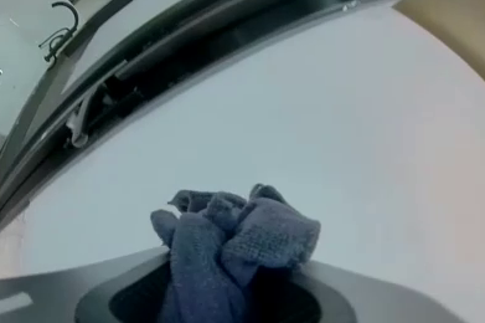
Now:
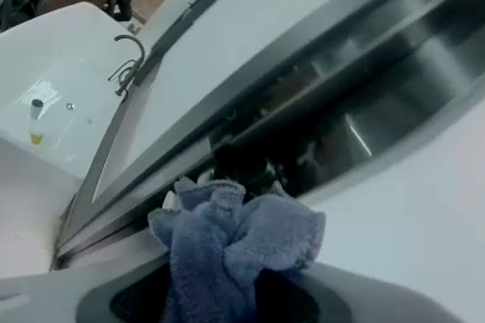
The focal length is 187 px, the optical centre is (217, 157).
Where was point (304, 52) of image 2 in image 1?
[169, 20]
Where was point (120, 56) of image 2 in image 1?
[54, 24]
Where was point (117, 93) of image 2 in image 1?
[46, 59]
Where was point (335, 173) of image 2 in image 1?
[169, 87]
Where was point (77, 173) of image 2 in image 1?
[1, 129]
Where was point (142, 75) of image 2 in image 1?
[73, 45]
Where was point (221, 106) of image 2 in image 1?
[115, 54]
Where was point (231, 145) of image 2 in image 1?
[115, 77]
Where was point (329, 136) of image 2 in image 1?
[172, 68]
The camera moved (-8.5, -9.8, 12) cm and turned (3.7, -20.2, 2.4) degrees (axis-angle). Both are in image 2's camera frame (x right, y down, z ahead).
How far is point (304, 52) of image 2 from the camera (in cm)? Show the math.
In image 1: (169, 20)
Lens distortion: too large to triangulate
Depth by eye ≈ 18.3 cm
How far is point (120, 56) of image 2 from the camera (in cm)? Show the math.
In image 1: (54, 24)
Lens distortion: too large to triangulate
Depth by eye ≈ 137.4 cm
